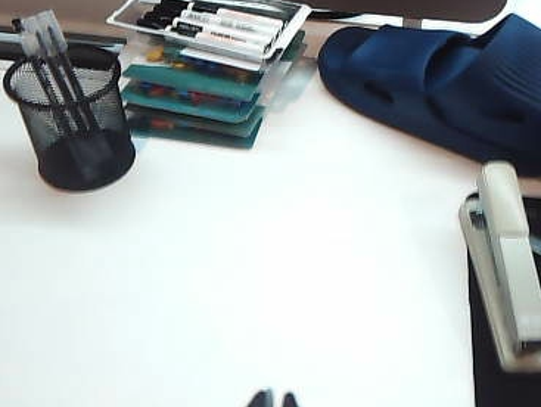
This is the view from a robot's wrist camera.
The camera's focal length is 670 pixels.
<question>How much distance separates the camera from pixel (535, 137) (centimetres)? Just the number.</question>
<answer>55.3</answer>
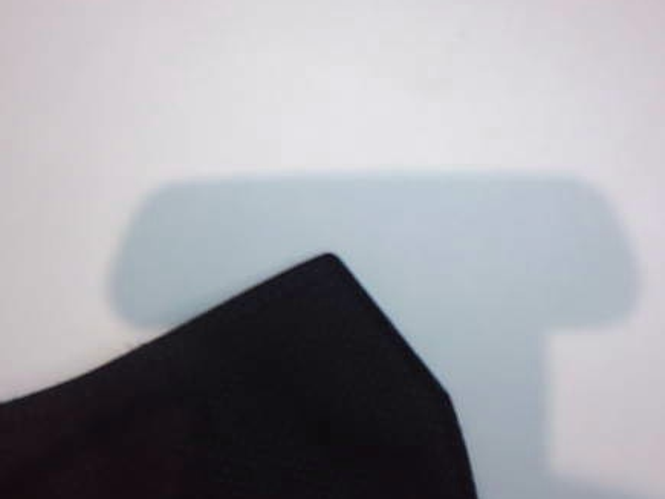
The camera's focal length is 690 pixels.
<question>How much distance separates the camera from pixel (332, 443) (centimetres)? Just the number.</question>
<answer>10.1</answer>
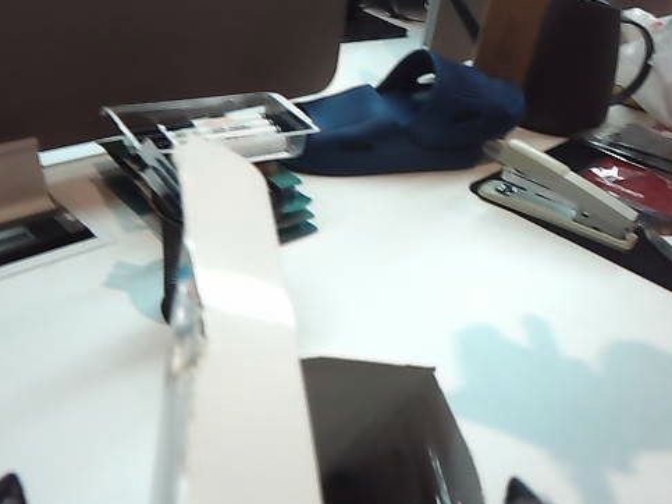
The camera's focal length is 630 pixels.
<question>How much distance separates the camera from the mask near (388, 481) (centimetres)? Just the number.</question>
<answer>20.2</answer>
